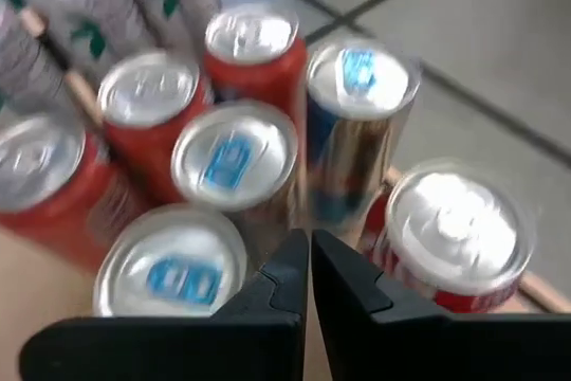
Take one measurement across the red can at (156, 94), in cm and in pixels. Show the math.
Physical size ≈ 6.9 cm
Opposite edges: (133, 169), (169, 53)
Size in the image = √((169 - 133)² + (169 - 53)²) = 121 px
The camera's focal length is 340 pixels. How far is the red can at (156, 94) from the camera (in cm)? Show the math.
Depth = focal length · physical size / size in the image = 340 · 6.9 / 121 = 19.4 cm
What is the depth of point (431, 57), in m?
1.68
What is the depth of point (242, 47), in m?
0.20
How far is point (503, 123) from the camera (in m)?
1.45
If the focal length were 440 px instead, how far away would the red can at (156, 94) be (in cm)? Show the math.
Depth = focal length · physical size / size in the image = 440 · 6.9 / 121 = 25.1 cm
